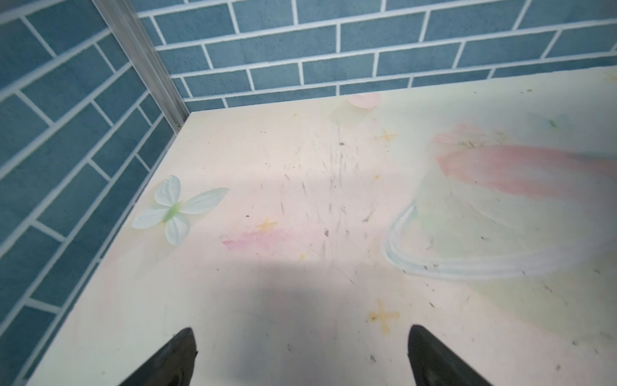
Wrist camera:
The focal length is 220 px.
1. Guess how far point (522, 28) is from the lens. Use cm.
Roughly 31.4cm from the viewpoint.
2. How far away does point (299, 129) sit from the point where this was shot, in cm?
The depth is 33.3cm.
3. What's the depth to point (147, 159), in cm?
Looks like 38.3cm.
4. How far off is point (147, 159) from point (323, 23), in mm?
Close to 358mm.
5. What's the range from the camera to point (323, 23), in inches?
About 12.8in.
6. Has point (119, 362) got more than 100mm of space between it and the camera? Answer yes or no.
Yes
